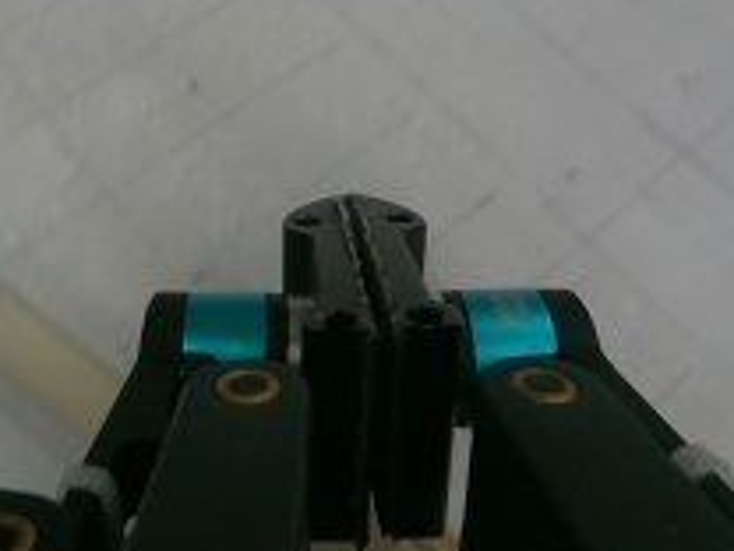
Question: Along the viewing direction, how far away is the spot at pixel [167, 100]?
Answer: 13 cm

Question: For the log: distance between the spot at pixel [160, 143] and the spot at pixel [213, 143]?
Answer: 1 cm

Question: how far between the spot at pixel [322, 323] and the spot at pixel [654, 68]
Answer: 10 cm

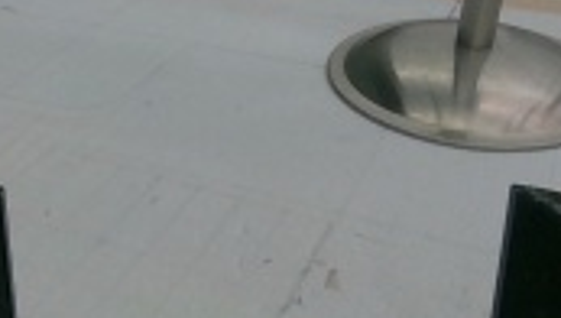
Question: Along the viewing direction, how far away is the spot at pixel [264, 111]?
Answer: 36 cm

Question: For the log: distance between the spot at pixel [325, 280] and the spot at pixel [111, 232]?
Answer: 9 cm

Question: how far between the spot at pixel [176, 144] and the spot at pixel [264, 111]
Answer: 5 cm

